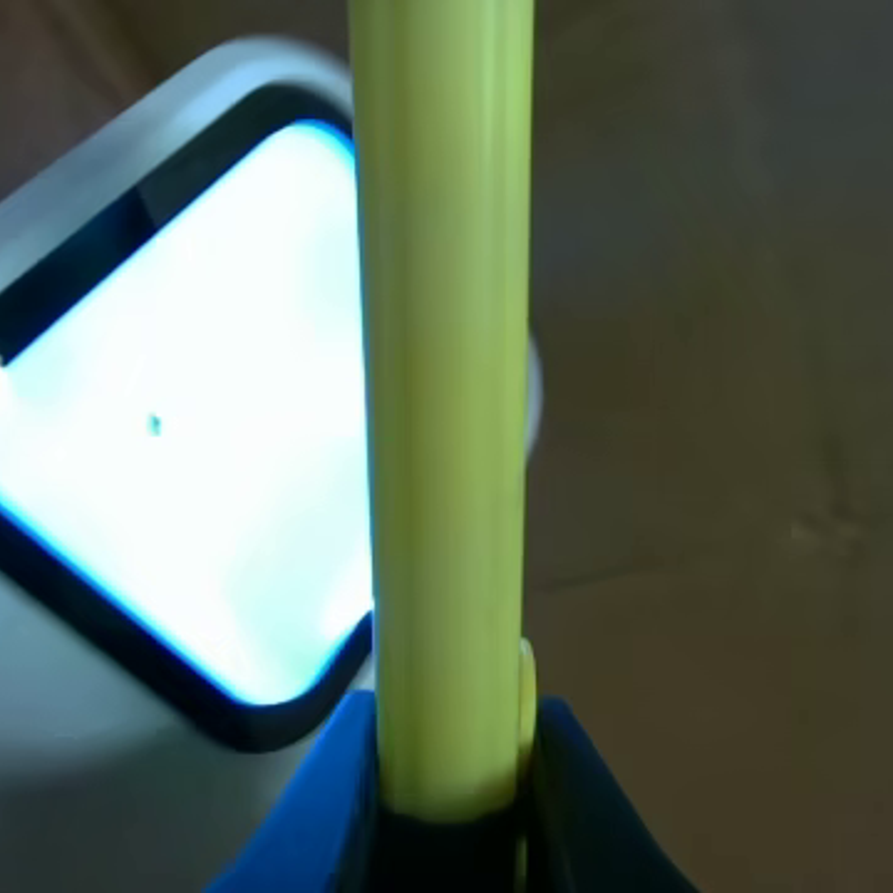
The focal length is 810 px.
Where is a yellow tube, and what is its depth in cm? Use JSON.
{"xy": [442, 50], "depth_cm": 5.9}
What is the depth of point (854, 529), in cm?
20.9
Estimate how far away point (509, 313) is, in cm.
6.6
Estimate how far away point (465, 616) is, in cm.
7.2
